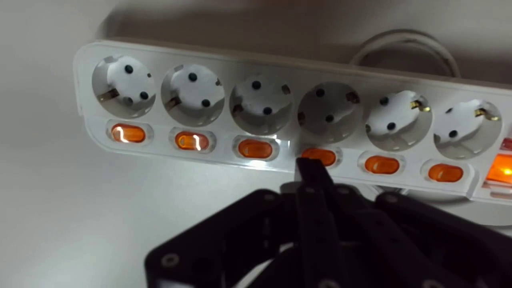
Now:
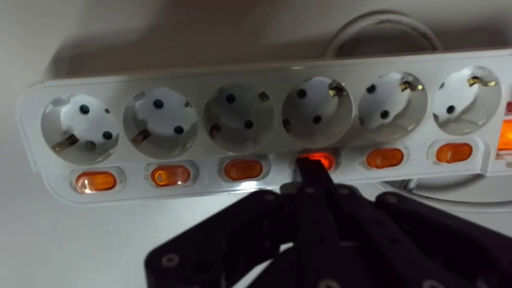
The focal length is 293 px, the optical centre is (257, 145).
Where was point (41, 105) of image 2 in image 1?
[96, 60]
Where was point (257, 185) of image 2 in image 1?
[265, 165]
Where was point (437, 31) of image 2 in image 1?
[459, 58]
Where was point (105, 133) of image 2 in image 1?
[142, 93]
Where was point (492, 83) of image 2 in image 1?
[495, 118]
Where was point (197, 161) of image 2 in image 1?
[216, 134]
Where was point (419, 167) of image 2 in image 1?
[410, 179]
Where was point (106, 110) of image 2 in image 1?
[148, 74]
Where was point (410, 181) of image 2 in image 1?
[402, 189]
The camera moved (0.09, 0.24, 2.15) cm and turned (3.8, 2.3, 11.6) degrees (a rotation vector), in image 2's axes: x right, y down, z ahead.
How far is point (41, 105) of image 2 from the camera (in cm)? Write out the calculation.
Same point in image 1: (96, 60)
Lens distortion: small
With the camera's turn undone = (96, 60) rotated by (-3.8, -2.3, -11.6) degrees = (71, 114)
Shift in x = 71 - 41 = 30 px
Pixels from centre = 71 - 257 = -186 px
Depth = (focal length * move right - pixels from centre * move ahead) / shift = (293 * 0.09 - (-186) * 2.15) / 30 = (26.37 - (-399.9)) / 30 = 426.27 / 30 = 14.2 cm
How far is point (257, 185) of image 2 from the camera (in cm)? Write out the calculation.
Same point in image 1: (265, 165)
Lens distortion: small
With the camera's turn undone = (265, 165) rotated by (-3.8, -2.3, -11.6) degrees = (259, 184)
Shift in x = 259 - 257 = 2 px, too small to triangulate
Depth by eye ≈ 17.4 cm
